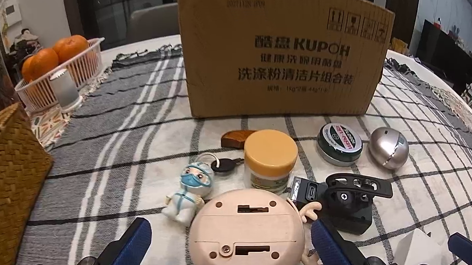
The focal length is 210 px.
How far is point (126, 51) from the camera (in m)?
0.485
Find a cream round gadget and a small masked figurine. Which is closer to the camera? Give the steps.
Cream round gadget: pixel (247, 235), depth: about 11.0 cm
Small masked figurine: pixel (183, 203), depth: about 14.5 cm
Depths: 11.0 < 14.5
Closer to the camera: cream round gadget
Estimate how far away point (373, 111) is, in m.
0.254
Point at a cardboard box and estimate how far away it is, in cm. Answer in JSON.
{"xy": [266, 47], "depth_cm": 16.7}
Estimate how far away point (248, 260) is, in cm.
10.0
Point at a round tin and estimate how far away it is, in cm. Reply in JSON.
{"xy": [339, 143], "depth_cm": 18.0}
